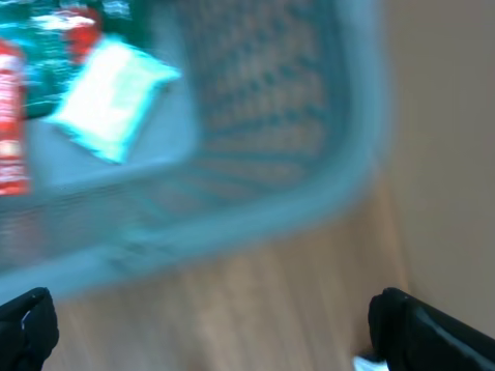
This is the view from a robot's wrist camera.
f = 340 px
Measured from the camera, the closer of the basket and the red Nescafe stick sachet is the basket.
The distance from the camera to the package @ 115,87 comes out to 36.0 cm.
Lengthwise, the package @ 115,87 comes in at around 12.0 cm.
As the crow flies, the package @ 115,87 to the basket @ 283,66 is 19.1 cm.
